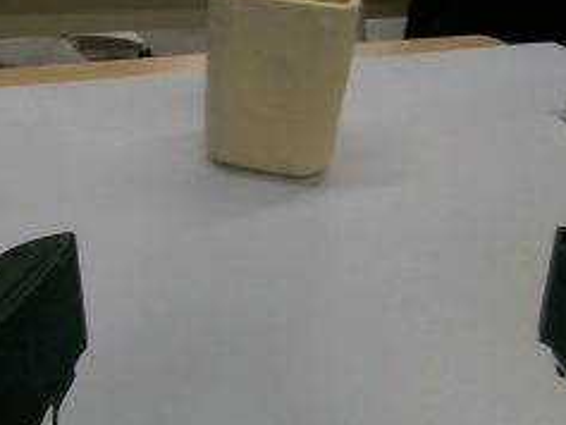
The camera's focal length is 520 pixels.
Q1. Of the cup at column 285, row 70 and pixel column 17, row 20, which has the smaller depth?
A1. cup at column 285, row 70

Q2. Distance of pixel column 318, row 96 from the lens in cm? Roughly is fine. Digits only.
A2. 30

Q3. I want the one farther from the camera, pixel column 421, row 368 or pixel column 144, row 96.
A3. pixel column 144, row 96

